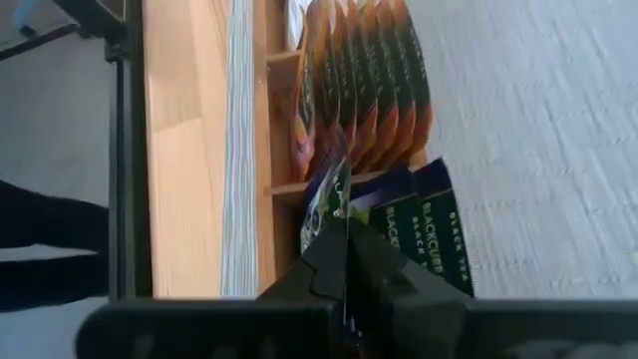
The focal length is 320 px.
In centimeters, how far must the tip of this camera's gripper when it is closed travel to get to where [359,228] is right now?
1.8

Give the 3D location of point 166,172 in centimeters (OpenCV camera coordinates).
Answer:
(-10.8, -0.5, 22.6)

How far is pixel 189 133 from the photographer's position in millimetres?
233

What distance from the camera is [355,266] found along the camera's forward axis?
3.29 inches

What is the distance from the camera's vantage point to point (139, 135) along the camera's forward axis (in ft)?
0.794

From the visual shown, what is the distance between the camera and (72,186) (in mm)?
1323

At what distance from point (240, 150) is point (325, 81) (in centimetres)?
10.3

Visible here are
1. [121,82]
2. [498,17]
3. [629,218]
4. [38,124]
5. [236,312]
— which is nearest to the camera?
[236,312]

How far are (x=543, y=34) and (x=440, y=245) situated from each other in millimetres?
174

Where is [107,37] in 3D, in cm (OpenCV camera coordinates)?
(-17.9, -12.0, 26.7)

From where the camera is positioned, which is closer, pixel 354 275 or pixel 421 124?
pixel 354 275

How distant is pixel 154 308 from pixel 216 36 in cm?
26.8

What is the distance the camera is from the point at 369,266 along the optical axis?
0.242ft

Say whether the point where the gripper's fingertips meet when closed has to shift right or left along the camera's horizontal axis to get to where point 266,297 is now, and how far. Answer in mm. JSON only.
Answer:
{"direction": "left", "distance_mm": 20}

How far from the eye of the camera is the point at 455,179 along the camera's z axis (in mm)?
180

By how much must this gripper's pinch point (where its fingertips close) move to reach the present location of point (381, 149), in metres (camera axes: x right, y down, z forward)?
(0.013, -0.030, 0.016)

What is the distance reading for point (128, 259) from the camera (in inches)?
8.01

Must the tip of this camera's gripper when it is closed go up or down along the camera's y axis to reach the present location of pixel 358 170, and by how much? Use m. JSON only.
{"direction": "up", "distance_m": 0.022}

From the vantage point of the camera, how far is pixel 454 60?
0.670 ft

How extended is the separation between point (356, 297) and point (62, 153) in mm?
1752

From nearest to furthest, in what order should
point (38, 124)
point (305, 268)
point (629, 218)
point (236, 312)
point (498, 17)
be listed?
point (236, 312) < point (305, 268) < point (629, 218) < point (498, 17) < point (38, 124)

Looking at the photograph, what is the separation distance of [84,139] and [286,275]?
66.80 inches

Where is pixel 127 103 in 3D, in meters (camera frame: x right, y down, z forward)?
(-0.152, -0.060, 0.251)

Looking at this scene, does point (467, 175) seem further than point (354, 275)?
Yes

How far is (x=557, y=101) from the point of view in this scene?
18.1cm

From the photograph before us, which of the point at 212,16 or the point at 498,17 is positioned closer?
the point at 498,17

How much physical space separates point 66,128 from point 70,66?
36.8 centimetres
